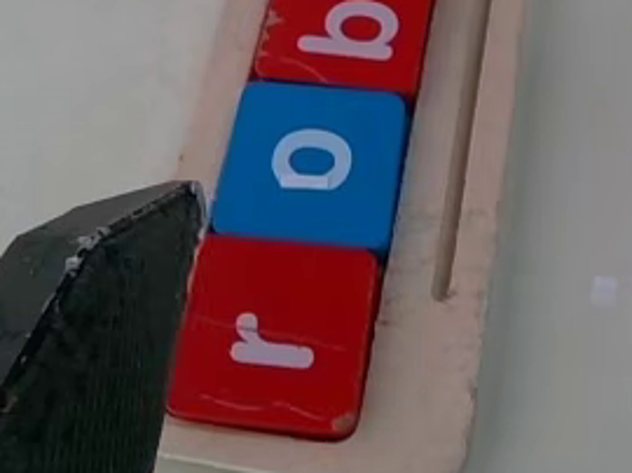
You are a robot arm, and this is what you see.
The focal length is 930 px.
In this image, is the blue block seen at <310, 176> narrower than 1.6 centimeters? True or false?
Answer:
False
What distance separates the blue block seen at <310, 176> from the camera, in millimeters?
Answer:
166 millimeters
